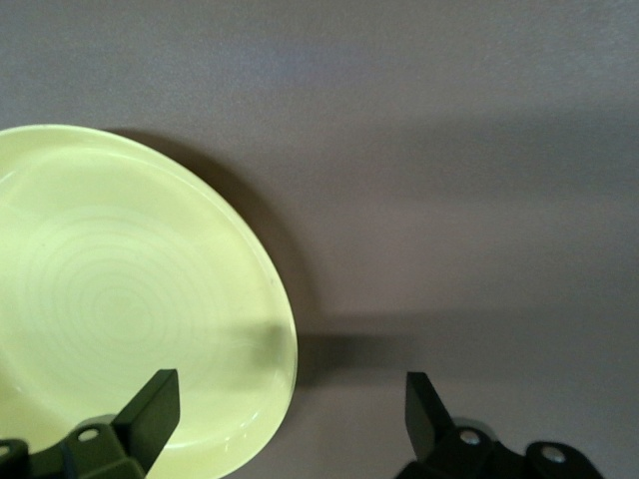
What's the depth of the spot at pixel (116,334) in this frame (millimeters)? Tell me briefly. The spot at pixel (116,334) appears at a camera distance of 190 millimeters.
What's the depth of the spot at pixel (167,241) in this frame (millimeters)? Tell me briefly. The spot at pixel (167,241) appears at a camera distance of 171 millimeters.
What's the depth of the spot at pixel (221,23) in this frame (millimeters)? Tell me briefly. The spot at pixel (221,23) appears at a camera distance of 145 millimeters.
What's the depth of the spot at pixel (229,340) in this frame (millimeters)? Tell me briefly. The spot at pixel (229,340) appears at a camera distance of 182 millimeters.
